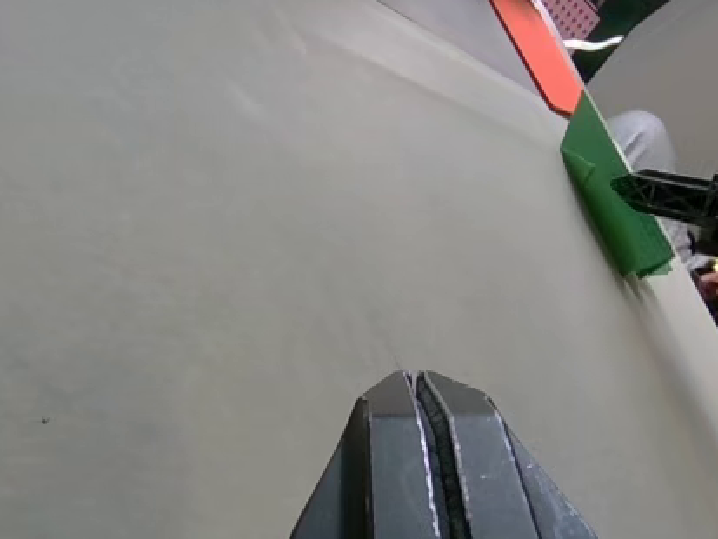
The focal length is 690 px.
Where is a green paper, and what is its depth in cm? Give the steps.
Pixel: (633, 240)
Edges: (570, 121), (652, 274)
Apparent span = sqrt((652 - 570)**2 + (274 - 121)**2) = 174 px
Physical span ~ 12.5 cm
Depth = focal length * physical span / apparent span = 690 * 12.5 / 174 = 49.6 cm
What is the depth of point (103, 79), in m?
0.186
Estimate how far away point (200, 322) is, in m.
0.173
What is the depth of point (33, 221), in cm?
15.1
